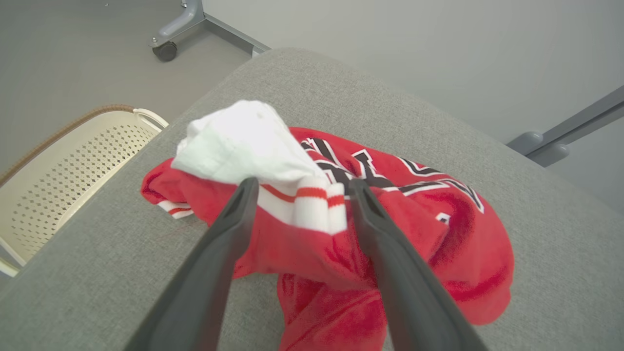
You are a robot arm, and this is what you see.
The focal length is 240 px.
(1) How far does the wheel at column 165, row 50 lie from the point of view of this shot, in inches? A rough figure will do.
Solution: 30 inches
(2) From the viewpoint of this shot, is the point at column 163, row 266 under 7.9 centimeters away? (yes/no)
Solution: no
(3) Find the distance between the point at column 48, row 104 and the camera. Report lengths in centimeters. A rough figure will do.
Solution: 67 centimeters
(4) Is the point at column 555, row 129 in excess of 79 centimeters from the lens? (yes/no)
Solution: no
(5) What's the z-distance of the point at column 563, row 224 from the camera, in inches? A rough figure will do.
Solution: 9 inches
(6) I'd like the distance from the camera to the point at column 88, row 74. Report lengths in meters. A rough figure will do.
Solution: 0.73 meters
